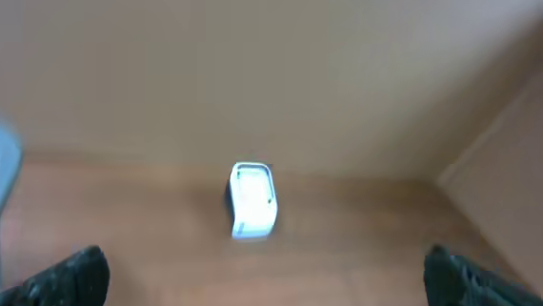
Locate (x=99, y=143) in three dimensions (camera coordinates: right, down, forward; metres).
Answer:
(-0.341, -0.019, 0.607)

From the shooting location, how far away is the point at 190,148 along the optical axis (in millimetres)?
680

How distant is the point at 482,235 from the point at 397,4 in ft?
2.445

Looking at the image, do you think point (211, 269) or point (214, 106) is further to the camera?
point (214, 106)

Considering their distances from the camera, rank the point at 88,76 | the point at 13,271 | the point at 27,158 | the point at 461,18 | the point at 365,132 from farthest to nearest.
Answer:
the point at 365,132
the point at 461,18
the point at 27,158
the point at 88,76
the point at 13,271

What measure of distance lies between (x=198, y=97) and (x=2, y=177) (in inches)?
15.21

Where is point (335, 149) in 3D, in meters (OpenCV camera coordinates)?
(0.169, -0.010, 0.820)

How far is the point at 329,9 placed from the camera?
54.3cm

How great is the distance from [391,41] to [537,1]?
1.124ft

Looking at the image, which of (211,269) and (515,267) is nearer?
(211,269)

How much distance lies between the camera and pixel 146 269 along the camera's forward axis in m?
0.505

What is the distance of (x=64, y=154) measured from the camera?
0.601 m

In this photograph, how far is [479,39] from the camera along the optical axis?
69.3 cm

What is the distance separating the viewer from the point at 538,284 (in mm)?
797

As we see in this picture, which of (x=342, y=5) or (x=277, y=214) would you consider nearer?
(x=342, y=5)

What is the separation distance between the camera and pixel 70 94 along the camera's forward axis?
1.710 ft

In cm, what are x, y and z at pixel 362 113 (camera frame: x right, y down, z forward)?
(22.1, -9.5, 75.5)

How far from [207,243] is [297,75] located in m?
0.373

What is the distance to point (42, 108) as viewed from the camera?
52.5cm

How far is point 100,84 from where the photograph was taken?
20.64 inches

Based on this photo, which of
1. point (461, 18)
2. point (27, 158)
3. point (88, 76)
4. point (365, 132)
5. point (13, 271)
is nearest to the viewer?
point (13, 271)

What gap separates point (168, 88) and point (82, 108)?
0.155m

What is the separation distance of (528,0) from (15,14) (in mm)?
936
